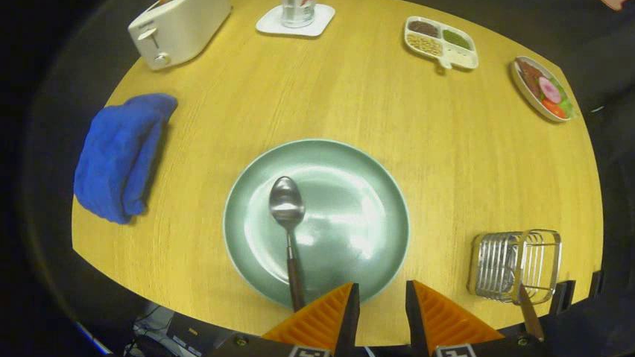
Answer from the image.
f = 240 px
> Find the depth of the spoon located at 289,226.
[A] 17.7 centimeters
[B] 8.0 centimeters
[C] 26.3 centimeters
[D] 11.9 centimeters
[C] 26.3 centimeters
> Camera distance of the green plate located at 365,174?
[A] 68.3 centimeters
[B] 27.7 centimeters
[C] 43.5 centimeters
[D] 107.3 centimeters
[B] 27.7 centimeters
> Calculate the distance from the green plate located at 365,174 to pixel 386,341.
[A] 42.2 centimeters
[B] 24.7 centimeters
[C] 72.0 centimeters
[B] 24.7 centimeters
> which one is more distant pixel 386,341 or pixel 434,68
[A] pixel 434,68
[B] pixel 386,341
[A] pixel 434,68
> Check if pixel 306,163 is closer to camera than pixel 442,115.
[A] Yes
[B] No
[A] Yes
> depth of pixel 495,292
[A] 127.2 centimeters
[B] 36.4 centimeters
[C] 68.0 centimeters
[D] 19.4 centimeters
[D] 19.4 centimeters
